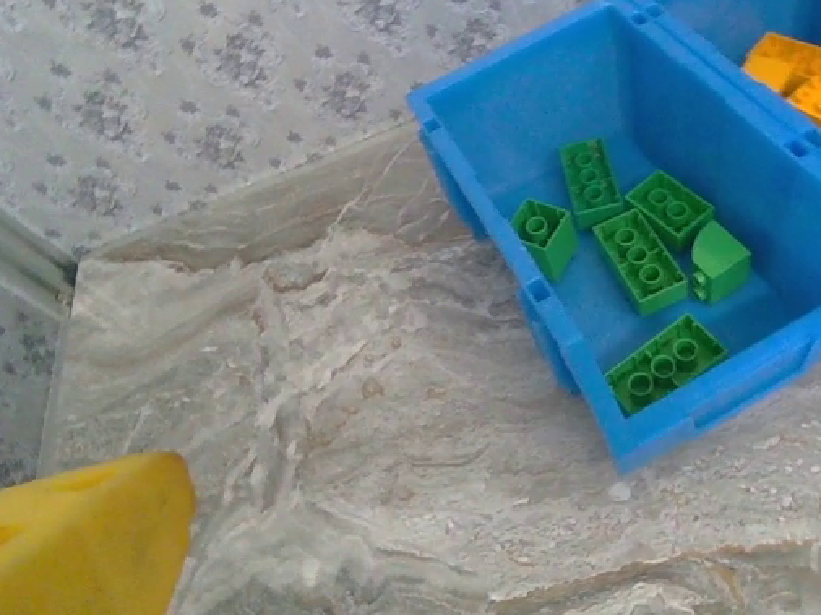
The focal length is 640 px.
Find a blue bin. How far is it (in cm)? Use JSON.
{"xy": [636, 70], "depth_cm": 41.0}
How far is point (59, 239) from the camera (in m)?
0.562
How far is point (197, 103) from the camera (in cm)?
50.6
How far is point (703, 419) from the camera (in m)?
0.315
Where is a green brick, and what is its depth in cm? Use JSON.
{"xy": [651, 276], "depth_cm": 39.2}
